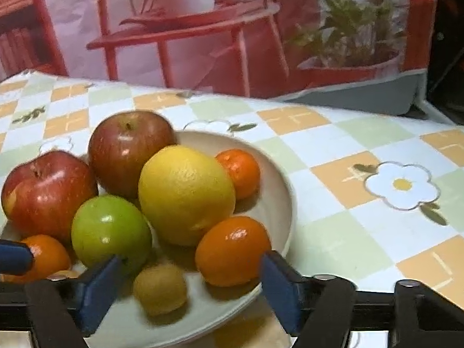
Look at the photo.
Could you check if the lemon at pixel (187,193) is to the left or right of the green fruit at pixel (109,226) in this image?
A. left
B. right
B
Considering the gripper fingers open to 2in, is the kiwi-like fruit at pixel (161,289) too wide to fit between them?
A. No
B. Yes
A
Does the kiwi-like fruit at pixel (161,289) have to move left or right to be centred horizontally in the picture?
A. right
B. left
A
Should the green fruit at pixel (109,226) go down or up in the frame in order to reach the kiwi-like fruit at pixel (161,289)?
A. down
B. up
A
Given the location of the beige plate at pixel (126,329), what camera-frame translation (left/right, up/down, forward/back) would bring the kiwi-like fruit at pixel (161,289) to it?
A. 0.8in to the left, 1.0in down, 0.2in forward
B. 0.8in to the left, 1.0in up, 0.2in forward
A
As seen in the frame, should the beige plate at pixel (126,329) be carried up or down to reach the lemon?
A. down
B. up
B
